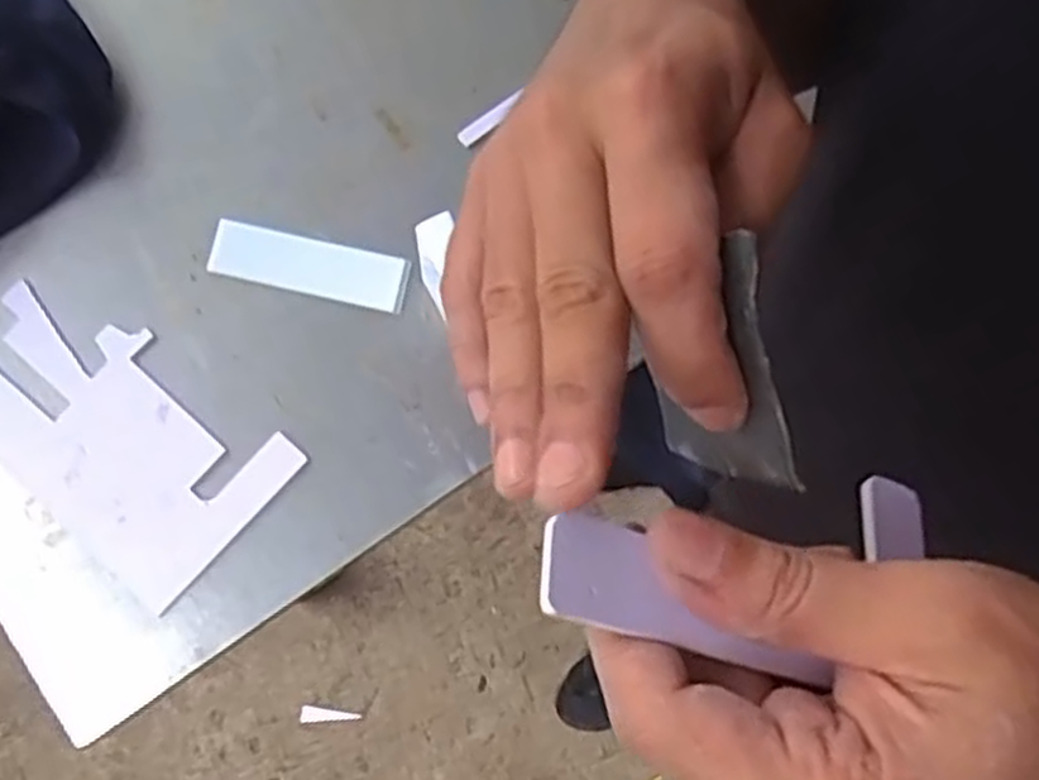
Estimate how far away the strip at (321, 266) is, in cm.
65.4
